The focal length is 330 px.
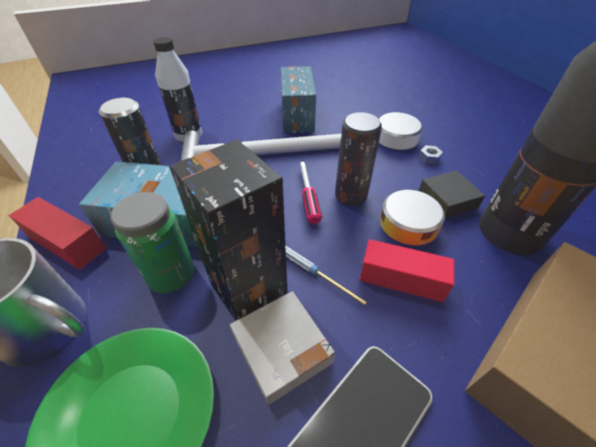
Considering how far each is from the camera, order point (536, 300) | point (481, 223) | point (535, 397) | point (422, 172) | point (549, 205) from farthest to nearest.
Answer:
point (422, 172), point (481, 223), point (549, 205), point (536, 300), point (535, 397)

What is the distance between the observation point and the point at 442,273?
1.261ft

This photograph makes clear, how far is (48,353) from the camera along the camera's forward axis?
1.148 feet

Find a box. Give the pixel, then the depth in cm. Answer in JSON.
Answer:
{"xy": [452, 193], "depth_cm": 49.8}

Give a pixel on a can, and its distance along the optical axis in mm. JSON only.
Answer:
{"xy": [411, 217], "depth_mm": 452}

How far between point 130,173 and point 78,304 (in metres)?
0.190

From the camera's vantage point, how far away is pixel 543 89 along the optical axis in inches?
31.42

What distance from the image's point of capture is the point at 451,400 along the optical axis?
32.8 centimetres

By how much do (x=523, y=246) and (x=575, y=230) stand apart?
117mm

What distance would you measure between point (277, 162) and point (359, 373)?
38.5 centimetres

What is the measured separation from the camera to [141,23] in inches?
33.95

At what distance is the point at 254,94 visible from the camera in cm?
78.0

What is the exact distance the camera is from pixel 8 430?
311 millimetres

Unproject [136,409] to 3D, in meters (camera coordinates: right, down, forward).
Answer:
(-0.157, 0.180, 0.319)

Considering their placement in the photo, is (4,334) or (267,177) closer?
(267,177)

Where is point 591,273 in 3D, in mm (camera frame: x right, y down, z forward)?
(313, 53, 350)

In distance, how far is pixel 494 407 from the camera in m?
0.313

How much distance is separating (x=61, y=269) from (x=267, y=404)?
12.91 inches
